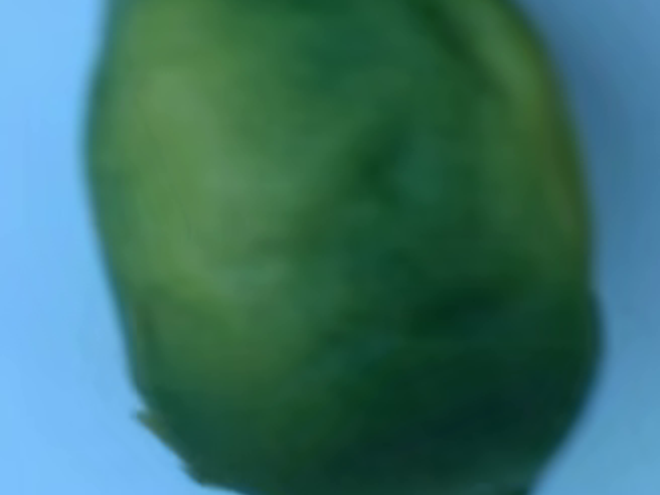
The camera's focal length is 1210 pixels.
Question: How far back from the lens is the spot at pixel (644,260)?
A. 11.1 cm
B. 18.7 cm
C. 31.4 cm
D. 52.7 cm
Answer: B

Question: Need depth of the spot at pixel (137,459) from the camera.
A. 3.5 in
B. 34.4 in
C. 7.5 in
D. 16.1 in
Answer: C

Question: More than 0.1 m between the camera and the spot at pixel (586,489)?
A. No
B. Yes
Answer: B

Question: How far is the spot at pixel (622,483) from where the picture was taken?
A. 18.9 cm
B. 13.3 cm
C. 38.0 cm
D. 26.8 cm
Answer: A

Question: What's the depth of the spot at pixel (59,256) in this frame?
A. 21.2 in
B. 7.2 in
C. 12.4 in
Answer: B

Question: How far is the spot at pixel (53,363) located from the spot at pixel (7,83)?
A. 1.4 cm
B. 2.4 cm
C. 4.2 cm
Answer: C

